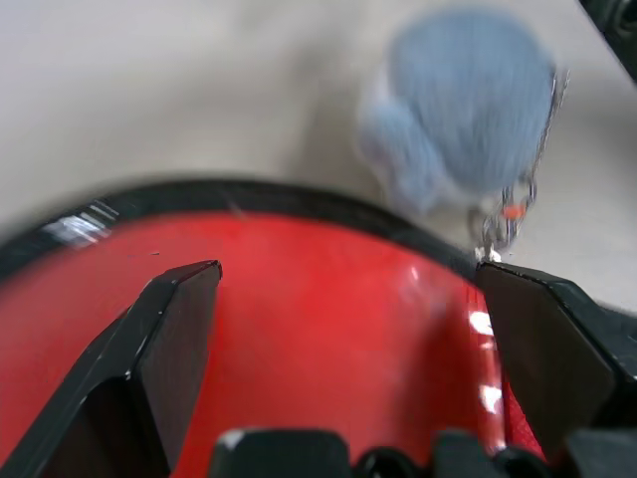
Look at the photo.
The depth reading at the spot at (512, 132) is 0.125 m.
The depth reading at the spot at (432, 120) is 0.126 m.
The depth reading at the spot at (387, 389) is 0.108 m.
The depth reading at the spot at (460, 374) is 0.107 m.
